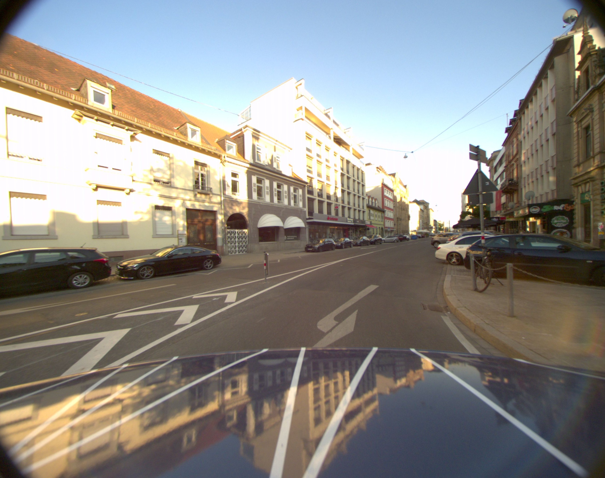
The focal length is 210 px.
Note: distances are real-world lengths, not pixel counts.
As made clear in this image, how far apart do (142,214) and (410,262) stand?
1637 cm

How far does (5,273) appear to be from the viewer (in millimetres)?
6313

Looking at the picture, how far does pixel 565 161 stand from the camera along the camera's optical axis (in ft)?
55.0

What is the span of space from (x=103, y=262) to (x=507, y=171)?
51128 millimetres

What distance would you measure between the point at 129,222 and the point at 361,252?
17.8 m

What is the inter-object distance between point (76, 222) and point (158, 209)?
3.87m

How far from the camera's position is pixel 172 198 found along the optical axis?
14258 mm

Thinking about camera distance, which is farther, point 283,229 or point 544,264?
point 283,229

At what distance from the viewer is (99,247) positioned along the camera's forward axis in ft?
37.2

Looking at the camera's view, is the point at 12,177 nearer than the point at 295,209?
Yes

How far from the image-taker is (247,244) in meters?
20.0

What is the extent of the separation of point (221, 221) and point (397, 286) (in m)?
14.6

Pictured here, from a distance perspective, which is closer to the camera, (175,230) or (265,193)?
(175,230)

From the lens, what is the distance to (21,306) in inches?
240

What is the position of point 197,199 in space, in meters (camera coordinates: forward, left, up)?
(15.79, 7.90, 3.08)

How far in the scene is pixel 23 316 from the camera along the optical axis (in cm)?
518

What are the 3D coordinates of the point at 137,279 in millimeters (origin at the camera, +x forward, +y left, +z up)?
(9722, 7624, -1763)

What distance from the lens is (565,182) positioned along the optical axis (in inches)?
661

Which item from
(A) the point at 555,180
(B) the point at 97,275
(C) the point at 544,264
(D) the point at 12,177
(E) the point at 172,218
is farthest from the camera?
(A) the point at 555,180

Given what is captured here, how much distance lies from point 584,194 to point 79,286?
94.3 feet

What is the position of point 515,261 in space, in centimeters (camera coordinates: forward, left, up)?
(632, -629, -61)

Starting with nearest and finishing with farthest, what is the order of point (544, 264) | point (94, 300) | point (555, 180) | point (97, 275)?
point (544, 264), point (94, 300), point (97, 275), point (555, 180)

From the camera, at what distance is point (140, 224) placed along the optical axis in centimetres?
1289
